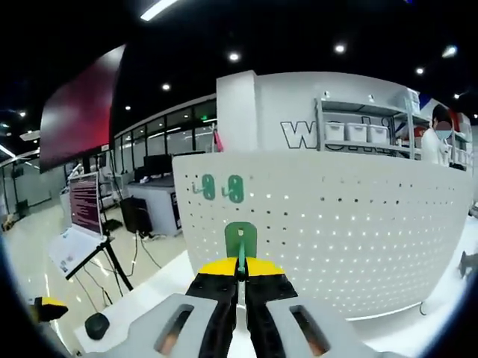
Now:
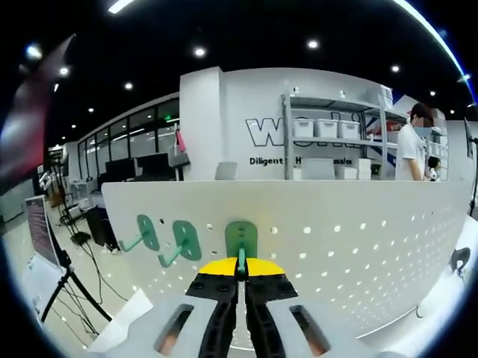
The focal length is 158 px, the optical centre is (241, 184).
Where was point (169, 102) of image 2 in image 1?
[206, 103]
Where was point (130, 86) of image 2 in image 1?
[167, 87]
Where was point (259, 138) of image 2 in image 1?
[293, 140]
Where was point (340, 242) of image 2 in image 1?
[326, 190]
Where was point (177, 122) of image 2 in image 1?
[214, 122]
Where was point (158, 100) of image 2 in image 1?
[195, 101]
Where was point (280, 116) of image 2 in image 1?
[313, 120]
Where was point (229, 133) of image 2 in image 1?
[265, 135]
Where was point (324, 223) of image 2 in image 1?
[314, 175]
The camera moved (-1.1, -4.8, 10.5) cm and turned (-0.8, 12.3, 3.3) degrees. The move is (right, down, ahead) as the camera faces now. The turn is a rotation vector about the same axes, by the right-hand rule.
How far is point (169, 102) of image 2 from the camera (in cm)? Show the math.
Same point in image 1: (206, 103)
Lens distortion: too large to triangulate
Estimated depth ≈ 290.8 cm
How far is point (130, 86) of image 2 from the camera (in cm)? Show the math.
Same point in image 1: (167, 87)
Lens distortion: too large to triangulate
Estimated depth ≈ 204.7 cm
